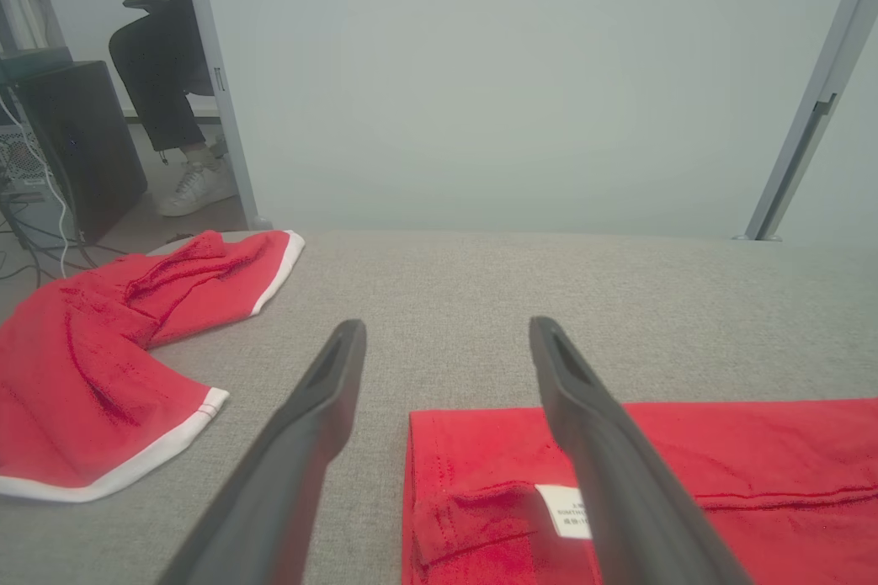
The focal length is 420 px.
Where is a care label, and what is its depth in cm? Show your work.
Position in the image: (561, 497)
Edges: (556, 485), (581, 539)
Apparent size = sqrt((581 - 556)^2 + (539 - 485)^2) = 60 px
Actual size ≈ 2.4 cm
Depth = focal length * actual size / apparent size = 420 * 2.4 / 60 = 16.8 cm
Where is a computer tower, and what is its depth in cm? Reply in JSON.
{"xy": [64, 106], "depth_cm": 110.6}
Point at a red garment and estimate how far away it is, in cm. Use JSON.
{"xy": [809, 474], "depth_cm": 21.5}
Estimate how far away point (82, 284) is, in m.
0.293
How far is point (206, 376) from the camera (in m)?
0.282
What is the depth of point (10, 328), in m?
0.289
